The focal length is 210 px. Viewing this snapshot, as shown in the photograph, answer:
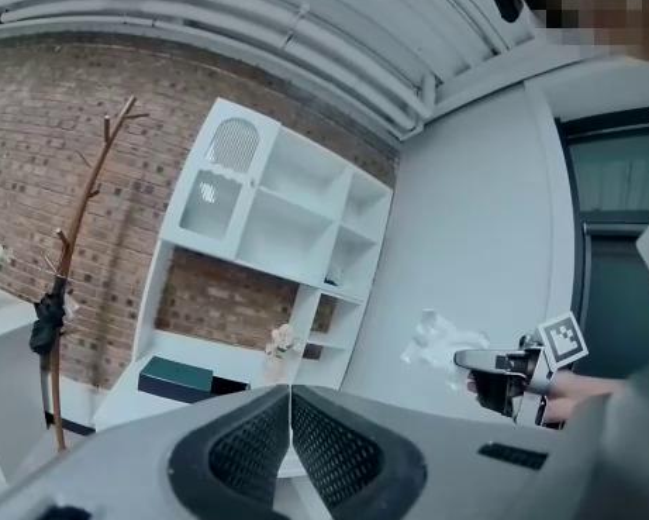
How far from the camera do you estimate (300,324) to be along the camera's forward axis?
1.012 meters

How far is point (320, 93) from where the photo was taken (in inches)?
54.23

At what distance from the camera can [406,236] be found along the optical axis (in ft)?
4.912

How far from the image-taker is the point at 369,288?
112.9 centimetres

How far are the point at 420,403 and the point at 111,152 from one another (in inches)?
84.10

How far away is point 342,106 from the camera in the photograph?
1.472m

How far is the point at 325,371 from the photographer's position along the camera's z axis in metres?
1.137

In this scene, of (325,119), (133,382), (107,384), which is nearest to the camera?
(133,382)

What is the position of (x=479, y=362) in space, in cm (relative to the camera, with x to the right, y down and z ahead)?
(23.0, 14.1, 26.2)

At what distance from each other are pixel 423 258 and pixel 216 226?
119.7 centimetres

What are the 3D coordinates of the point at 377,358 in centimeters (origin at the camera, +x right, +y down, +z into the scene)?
(36.7, 63.7, 131.5)

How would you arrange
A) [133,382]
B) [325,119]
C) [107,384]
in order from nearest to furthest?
[133,382] < [107,384] < [325,119]

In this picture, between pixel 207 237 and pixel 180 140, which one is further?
pixel 180 140

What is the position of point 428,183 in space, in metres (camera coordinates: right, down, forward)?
(0.751, -0.547, 1.471)

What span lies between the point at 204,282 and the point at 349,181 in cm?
91.0

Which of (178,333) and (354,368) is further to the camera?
(354,368)

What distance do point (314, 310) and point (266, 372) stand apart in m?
0.393

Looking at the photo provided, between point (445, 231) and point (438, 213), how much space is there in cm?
14.8

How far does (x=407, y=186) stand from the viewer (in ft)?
5.314

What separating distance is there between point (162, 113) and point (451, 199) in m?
1.777

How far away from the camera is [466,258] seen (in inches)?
43.68

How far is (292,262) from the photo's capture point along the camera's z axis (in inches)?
45.41
